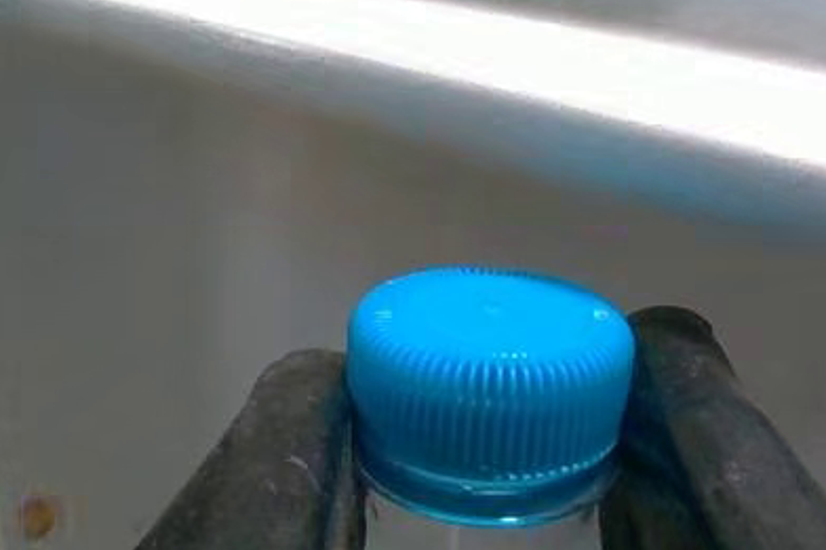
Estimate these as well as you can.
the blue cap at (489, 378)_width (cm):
2.6
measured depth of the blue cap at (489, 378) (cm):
7.3
